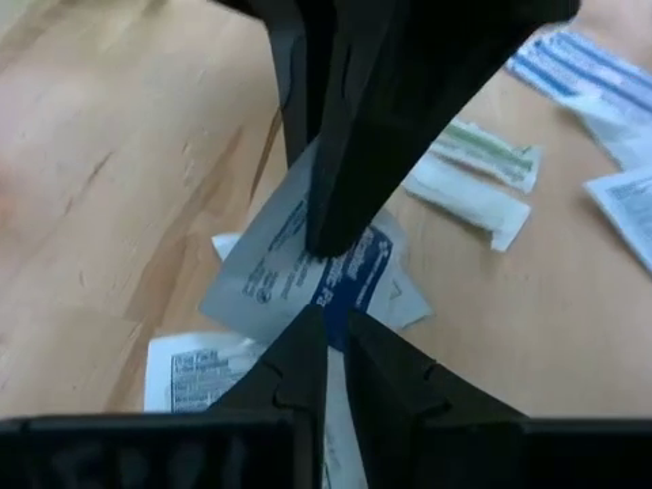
> Please determine how far apart the spot at <367, 218> and the spot at <633, 382> are.
1: 85 millimetres
2: 46 millimetres
1: 85 millimetres
> Please tell me the depth of the spot at <387, 125> as seen from the camera.
1: 100 millimetres
2: 49 millimetres
1: 100 millimetres
> What is the distance between the camera and the spot at <323, 93>?
1: 113 millimetres
2: 242 millimetres
1: 113 millimetres
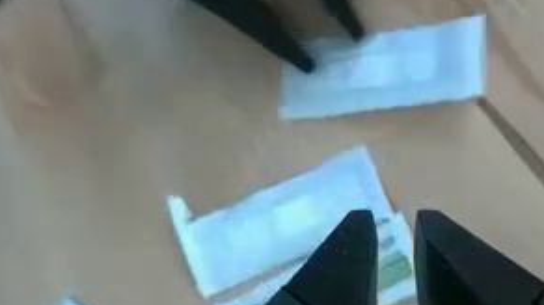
> Please determine how far apart the spot at <535, 257> and the spot at <32, 90> are.
1: 351 millimetres
2: 685 millimetres
3: 179 millimetres
4: 92 millimetres
3: 179 millimetres
> Please tell me the depth of the spot at <535, 257> as seen from the camera.
1: 142 millimetres
2: 238 millimetres
3: 402 millimetres
1: 142 millimetres
> What is the distance between the camera and the spot at <315, 304>?
1: 149 millimetres
2: 72 millimetres
3: 309 millimetres
2: 72 millimetres
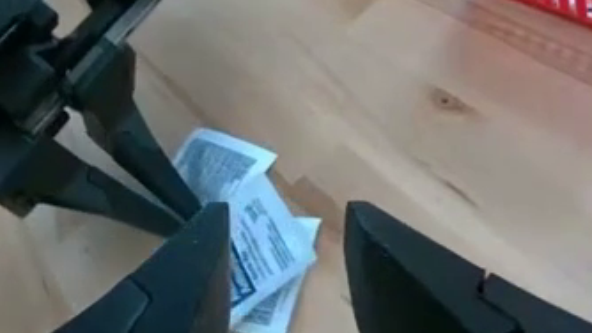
> Please determine how far apart the spot at <456, 11> and the spot at <183, 57> are.
1: 80 millimetres
2: 139 millimetres
2: 139 millimetres
> Please tell me the depth of the spot at <213, 243> as seen from the camera.
1: 88 millimetres
2: 19 millimetres
3: 40 millimetres
1: 88 millimetres
> What is the distance between the camera and the spot at <351, 119>?
1: 89 millimetres
2: 125 millimetres
3: 247 millimetres
4: 176 millimetres
3: 247 millimetres
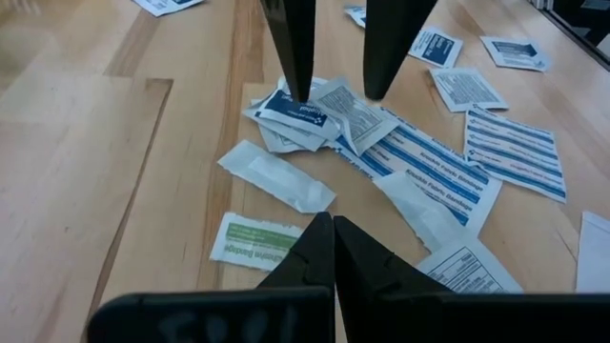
> Please determine how far apart the spot at <51, 260> and the spot at <182, 242> are.
1: 80 millimetres
2: 49 millimetres
2: 49 millimetres
> Please tell me the depth of the spot at <122, 98> as seen from the camera.
1: 180 millimetres
2: 378 millimetres
3: 86 millimetres
1: 180 millimetres
> What is the distance between the camera and the spot at <182, 242>?
1: 238 millimetres
2: 431 millimetres
3: 783 millimetres
4: 131 millimetres
4: 131 millimetres
